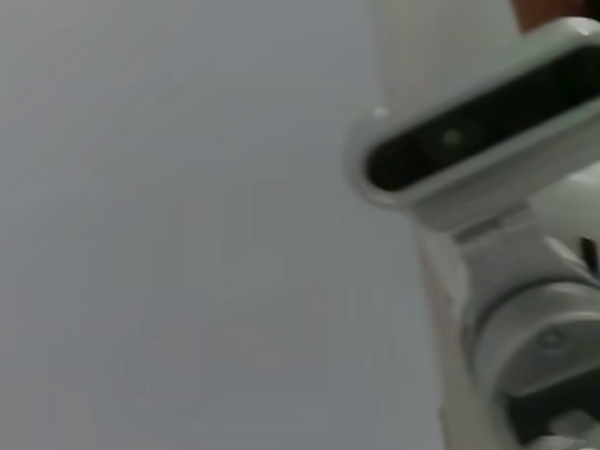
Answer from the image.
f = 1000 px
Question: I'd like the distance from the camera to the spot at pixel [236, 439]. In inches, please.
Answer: About 28.7 inches from the camera.

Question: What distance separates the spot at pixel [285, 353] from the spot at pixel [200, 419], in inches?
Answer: Estimated: 3.2 inches.

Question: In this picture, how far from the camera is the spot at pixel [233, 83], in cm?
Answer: The spot at pixel [233, 83] sits about 70.4 centimetres away.

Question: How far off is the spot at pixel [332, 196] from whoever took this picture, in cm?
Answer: I'd say 71.1 centimetres.

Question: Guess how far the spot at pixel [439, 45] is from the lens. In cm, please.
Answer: 149.7 centimetres or so.

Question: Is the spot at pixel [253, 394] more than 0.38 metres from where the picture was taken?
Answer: Yes.

